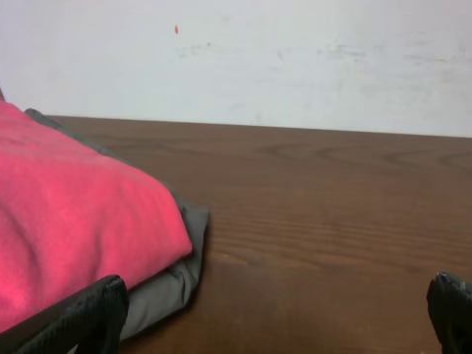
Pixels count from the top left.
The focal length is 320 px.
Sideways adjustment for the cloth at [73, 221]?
124 millimeters to the left
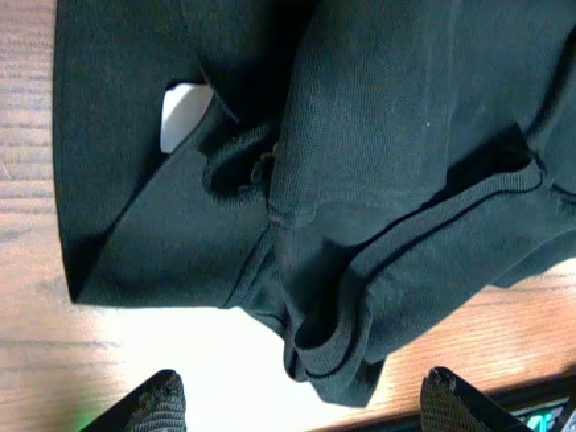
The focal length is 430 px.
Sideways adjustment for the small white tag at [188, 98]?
46 millimeters to the left
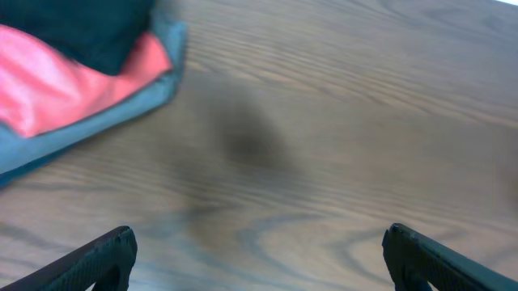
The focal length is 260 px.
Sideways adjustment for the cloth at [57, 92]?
168 millimeters to the left
